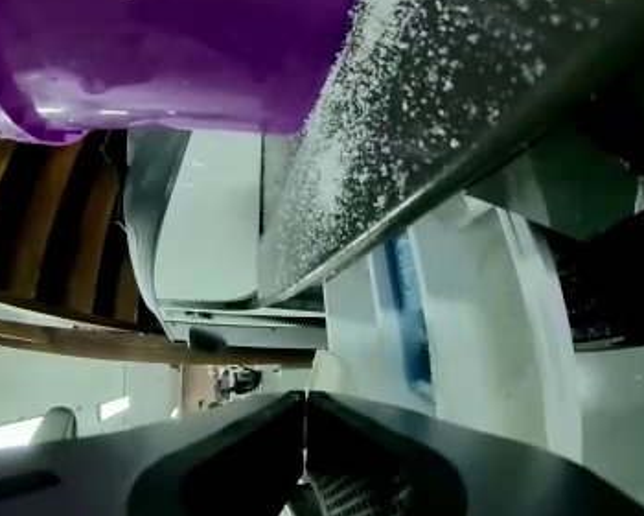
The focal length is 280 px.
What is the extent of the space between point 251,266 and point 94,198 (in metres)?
1.212

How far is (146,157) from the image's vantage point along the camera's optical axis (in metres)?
0.397

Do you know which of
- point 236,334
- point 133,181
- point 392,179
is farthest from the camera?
point 236,334

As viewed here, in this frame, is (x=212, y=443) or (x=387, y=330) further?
(x=387, y=330)

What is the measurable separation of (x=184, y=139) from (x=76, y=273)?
106.1cm

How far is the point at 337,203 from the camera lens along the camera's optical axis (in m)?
0.087

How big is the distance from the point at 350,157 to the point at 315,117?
1.90 inches

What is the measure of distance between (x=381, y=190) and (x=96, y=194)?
157.1 cm

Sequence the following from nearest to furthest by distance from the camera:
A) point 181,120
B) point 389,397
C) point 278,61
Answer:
point 278,61, point 181,120, point 389,397

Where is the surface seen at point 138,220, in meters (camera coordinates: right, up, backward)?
(-0.296, 0.062, -0.398)

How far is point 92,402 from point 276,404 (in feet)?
13.367

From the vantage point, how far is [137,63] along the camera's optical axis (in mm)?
84

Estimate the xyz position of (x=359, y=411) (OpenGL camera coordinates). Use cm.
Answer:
(1.3, -5.3, -8.9)

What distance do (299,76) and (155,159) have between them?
0.399 meters

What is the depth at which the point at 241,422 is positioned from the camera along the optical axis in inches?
3.06

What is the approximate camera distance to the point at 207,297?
0.523m

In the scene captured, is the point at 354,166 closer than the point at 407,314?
Yes

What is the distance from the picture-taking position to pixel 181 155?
39.3 cm

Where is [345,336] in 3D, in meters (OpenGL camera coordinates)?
(0.016, -0.054, -0.189)

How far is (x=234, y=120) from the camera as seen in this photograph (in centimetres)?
12.4

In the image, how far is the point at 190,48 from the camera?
85 mm

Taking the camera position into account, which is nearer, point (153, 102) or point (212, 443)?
point (212, 443)

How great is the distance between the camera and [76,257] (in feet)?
3.269
